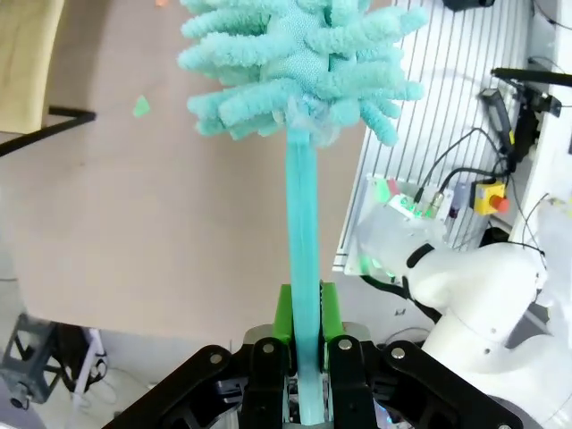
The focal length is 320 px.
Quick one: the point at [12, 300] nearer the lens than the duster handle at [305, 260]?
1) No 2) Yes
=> 1
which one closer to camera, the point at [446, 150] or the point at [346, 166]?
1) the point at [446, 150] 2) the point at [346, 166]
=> 2
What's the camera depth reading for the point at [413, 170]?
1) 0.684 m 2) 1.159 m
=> 1
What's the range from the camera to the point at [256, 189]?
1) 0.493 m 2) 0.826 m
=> 1
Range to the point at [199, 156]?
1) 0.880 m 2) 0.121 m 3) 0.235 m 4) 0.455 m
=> 4
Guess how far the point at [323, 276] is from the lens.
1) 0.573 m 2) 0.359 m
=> 1
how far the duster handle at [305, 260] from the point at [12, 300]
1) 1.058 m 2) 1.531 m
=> 2
